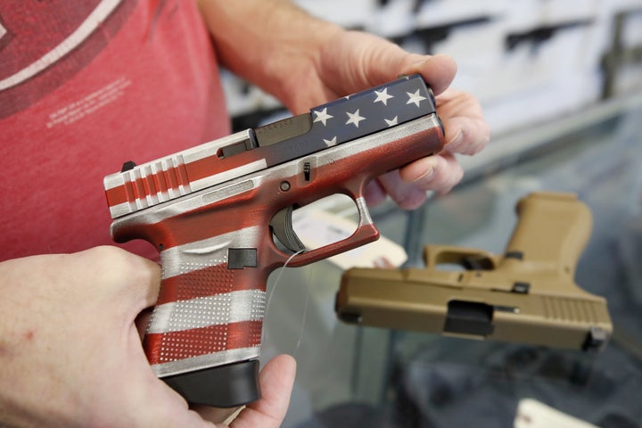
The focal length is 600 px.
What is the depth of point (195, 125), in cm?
34.7
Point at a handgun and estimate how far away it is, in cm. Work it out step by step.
Pixel: (254, 225)
Opposite edges: (144, 350), (415, 75)
Apparent size = sqrt((415 - 144)^2 + (350 - 75)^2) = 386 px
Physical size: about 17.0 cm
Distance from the camera = focal length * physical size / apparent size = 600 * 17.0 / 386 = 26.4 cm
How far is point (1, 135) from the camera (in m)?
0.27
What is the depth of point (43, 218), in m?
0.29
